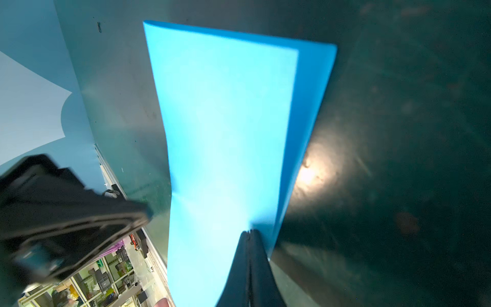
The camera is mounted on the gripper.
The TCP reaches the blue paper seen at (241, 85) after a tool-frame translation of one millimetre left, seventy-six millimetres up and eight millimetres forward.
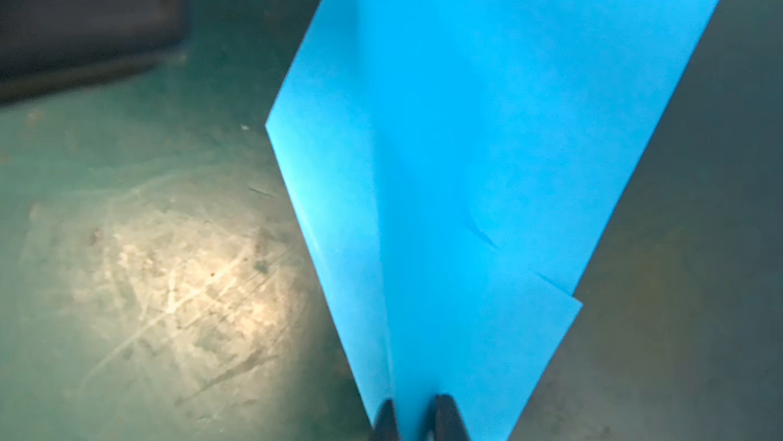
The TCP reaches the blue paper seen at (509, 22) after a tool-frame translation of thirty millimetres right, eighty-four millimetres up and fifty-three millimetres forward.
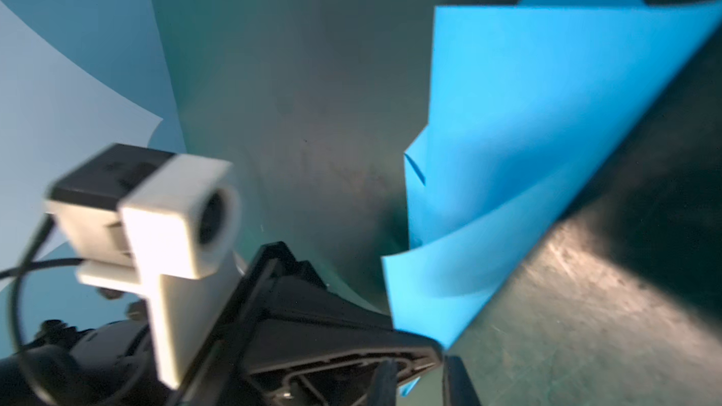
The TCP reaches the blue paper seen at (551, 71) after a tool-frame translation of forty-one millimetres right, seventy-one millimetres up and thirty-nine millimetres forward.
